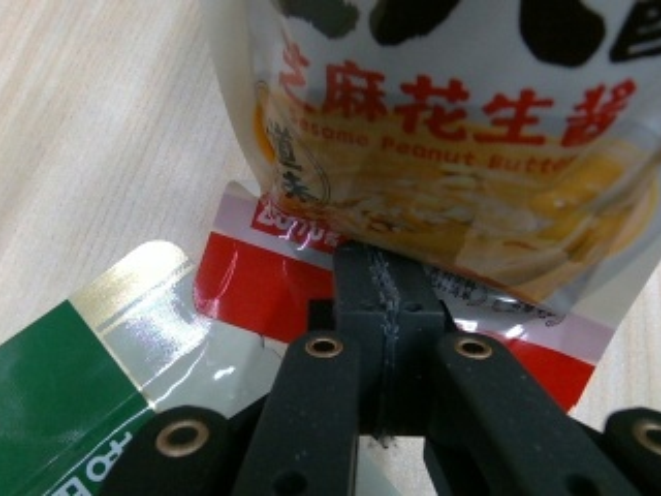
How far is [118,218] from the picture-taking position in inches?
4.52

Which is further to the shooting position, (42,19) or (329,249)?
(42,19)

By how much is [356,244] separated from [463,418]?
4.3cm

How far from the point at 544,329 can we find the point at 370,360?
0.04 metres

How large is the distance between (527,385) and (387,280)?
0.03 meters

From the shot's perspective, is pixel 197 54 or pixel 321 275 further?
pixel 197 54

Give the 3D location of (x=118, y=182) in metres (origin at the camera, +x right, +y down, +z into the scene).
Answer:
(-0.056, -0.017, 0.118)

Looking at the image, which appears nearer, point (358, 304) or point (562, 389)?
point (358, 304)

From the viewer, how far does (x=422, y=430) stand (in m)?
0.08

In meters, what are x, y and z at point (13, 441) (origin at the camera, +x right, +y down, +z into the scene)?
(-0.065, 0.040, 0.091)

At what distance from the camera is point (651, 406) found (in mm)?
111

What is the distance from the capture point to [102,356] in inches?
3.95

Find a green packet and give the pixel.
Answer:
[27,383]

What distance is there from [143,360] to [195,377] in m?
0.01

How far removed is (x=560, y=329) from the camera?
96 mm

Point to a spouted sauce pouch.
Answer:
[471, 135]

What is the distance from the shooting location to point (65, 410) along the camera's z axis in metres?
0.09

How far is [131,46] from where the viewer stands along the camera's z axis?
0.440ft

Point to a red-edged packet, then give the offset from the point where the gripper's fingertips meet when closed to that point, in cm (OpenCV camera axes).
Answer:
[275,280], offset (-2.1, -0.1, -1.8)

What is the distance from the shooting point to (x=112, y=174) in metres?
0.12
